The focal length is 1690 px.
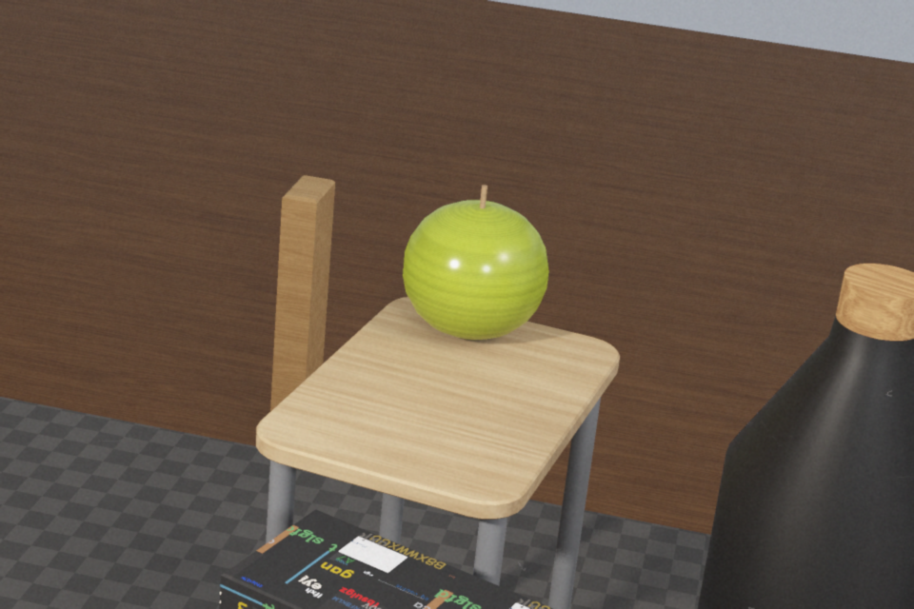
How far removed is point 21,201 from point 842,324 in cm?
276.0

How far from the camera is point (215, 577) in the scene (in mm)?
932

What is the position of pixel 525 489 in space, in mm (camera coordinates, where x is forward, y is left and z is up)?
(646, -26, -71)

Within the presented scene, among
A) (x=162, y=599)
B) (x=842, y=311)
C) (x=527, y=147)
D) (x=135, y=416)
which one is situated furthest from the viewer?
(x=527, y=147)

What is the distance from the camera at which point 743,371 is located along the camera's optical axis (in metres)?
2.797

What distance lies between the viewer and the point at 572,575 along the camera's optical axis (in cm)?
80.5

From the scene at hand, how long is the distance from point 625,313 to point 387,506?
7.112ft

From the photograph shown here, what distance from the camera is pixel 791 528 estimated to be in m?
0.590

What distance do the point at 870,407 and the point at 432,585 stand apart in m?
0.165

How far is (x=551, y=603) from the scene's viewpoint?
0.812 meters

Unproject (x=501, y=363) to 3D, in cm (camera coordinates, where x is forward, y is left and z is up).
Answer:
(74.2, -1.9, -2.6)

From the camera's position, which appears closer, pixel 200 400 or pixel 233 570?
pixel 233 570

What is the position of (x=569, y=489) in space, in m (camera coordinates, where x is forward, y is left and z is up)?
(0.785, -0.052, -0.086)

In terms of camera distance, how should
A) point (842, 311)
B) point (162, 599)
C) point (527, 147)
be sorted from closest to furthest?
point (842, 311) < point (162, 599) < point (527, 147)

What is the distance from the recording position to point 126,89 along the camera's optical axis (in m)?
3.833

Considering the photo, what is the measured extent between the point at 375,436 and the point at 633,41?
4062 mm

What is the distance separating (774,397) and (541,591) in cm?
36.1

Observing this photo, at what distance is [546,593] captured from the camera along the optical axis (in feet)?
3.109

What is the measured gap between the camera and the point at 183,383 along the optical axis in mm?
2573

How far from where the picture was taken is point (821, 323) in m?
3.008

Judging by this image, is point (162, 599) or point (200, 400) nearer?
point (162, 599)

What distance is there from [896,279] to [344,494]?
0.502 metres

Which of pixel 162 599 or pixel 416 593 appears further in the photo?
pixel 162 599
